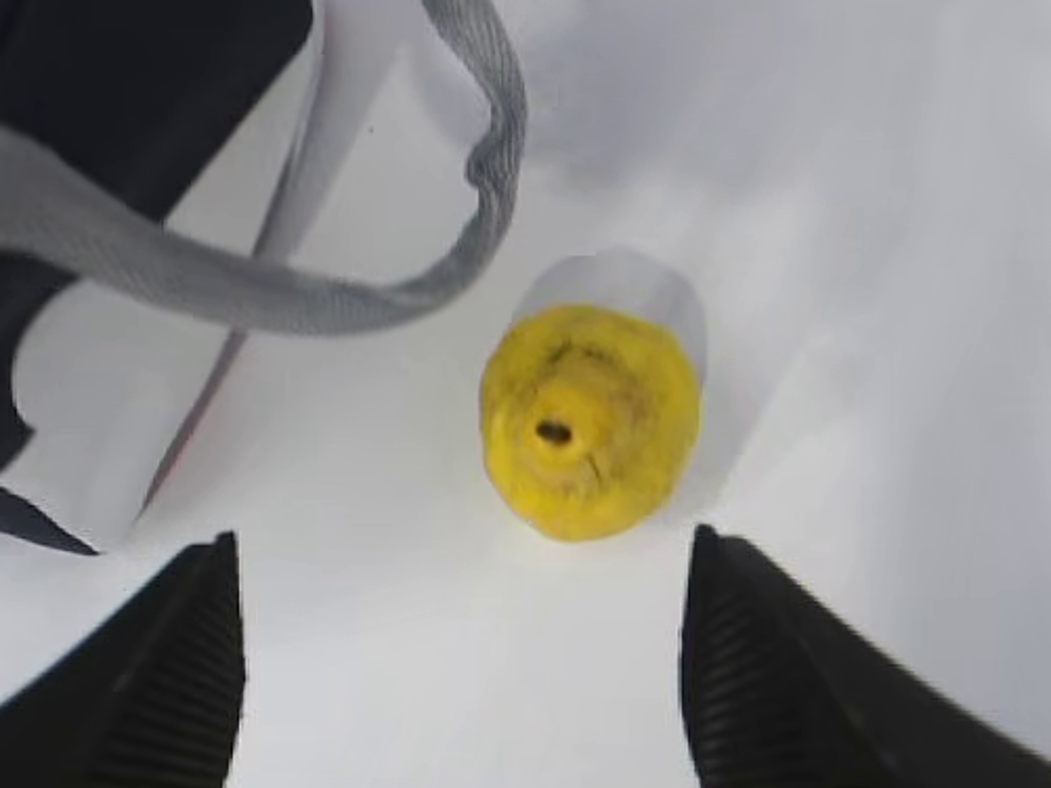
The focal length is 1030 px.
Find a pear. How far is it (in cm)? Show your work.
Position in the image: (592, 416)
Edge pixels: (481, 422), (699, 422)
Apparent size = 699 - 481 = 218 px
Actual size ≈ 6.7 cm
Distance = focal length · actual size / apparent size = 1030 · 6.7 / 218 = 31.7 cm
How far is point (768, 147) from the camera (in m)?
0.371
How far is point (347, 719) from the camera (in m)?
0.352
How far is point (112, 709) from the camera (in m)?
0.082
